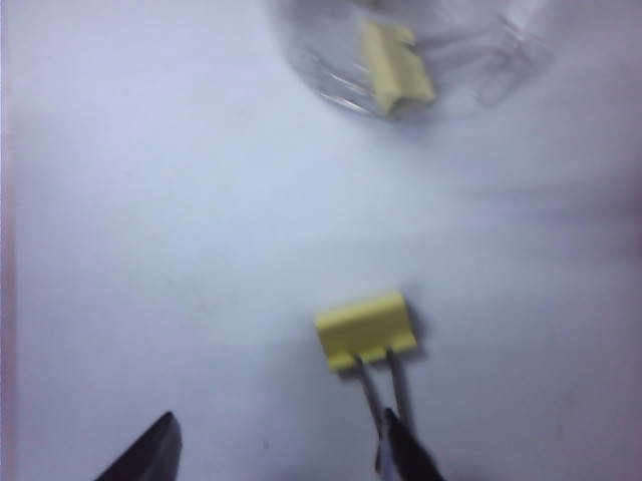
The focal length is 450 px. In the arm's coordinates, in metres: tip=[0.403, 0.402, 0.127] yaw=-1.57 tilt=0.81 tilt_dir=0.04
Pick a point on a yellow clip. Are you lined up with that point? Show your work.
Yellow clip: pixel (399, 77)
Going straight down, the gripper lands at: (301, 400)
Gap right in the picture ≈ 0.029 m
Gap up in the picture ≈ 0.097 m
Picture right, in the arm's axes = (cos(yaw), sin(yaw)) = (cos(-1.57), sin(-1.57)) = (0.001, -1.000)
Picture up, in the arm's axes = (-sin(yaw), cos(yaw)) = (1.000, 0.001)
Move = gap right * picture right + gap up * picture up = 0.029 * (0.001, -1.000) + 0.097 * (1.000, 0.001) = (0.097, -0.029) m
New position = tip + move = (0.403, 0.402) + (0.097, -0.029) = (0.500, 0.373) m
Distance to move = sqrt(0.097^2 + (-0.029)^2) = 0.101 m
Lined up (within 0.02 m)? 0.101 >= 0.02, so no
